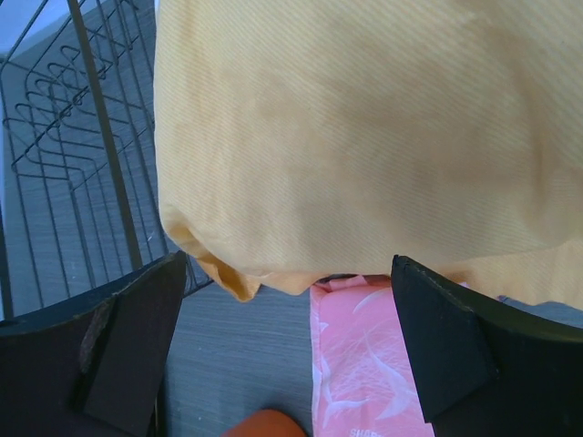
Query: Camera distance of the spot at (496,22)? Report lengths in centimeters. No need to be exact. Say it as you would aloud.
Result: Eleven centimetres.
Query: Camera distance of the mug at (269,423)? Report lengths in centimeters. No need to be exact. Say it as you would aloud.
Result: Thirty centimetres.
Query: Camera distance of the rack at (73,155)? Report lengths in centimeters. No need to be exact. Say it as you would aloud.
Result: Fifty-two centimetres.
